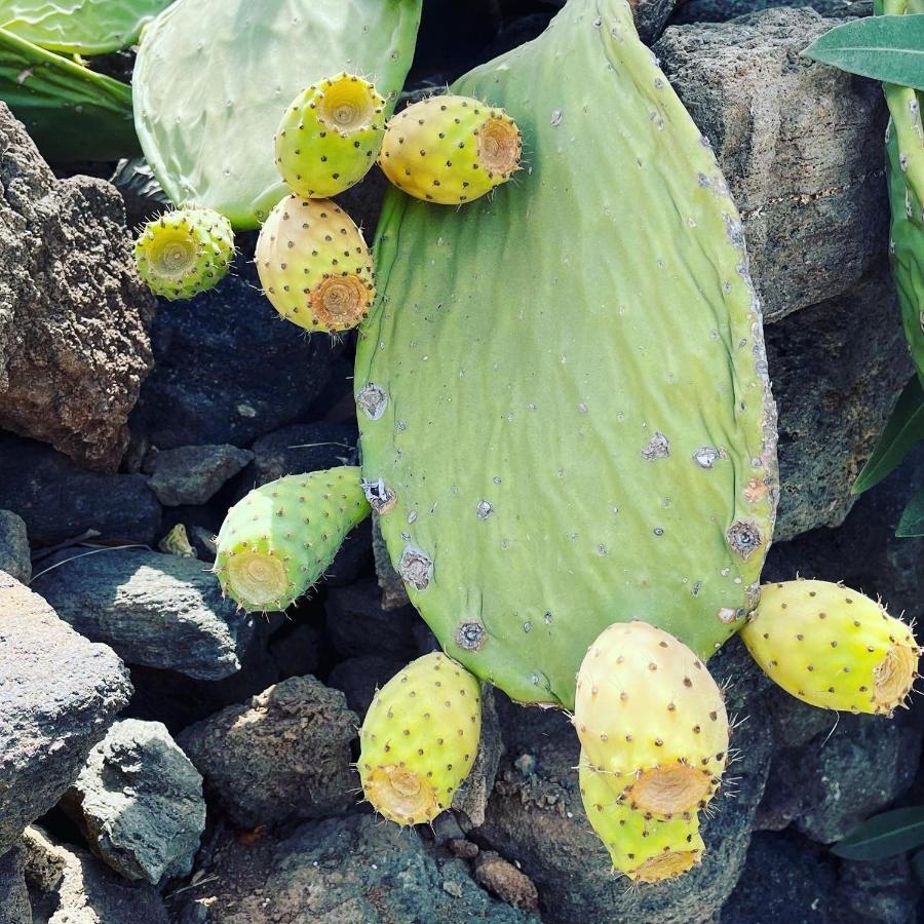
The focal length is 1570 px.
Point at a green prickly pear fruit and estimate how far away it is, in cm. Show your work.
Position in the image: (652, 719)
Opposite edges: (615, 624), (687, 811)
Size in the image = sqrt((687 - 615)^2 + (811 - 624)^2) = 200 px
Real size ≈ 6.7 cm
Distance = focal length * real size / size in the image = 1570 * 6.7 / 200 = 52.6 cm
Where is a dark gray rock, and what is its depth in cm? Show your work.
Position in the image: (790, 148)
Opposite edges: (737, 22), (845, 290)
Size in the image = sqrt((845 - 737)^2 + (290 - 22)^2) = 289 px
Real size ≈ 12.5 cm
Distance = focal length * real size / size in the image = 1570 * 12.5 / 289 = 67.9 cm
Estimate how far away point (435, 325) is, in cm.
65.0
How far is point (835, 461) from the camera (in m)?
0.724
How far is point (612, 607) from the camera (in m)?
0.579
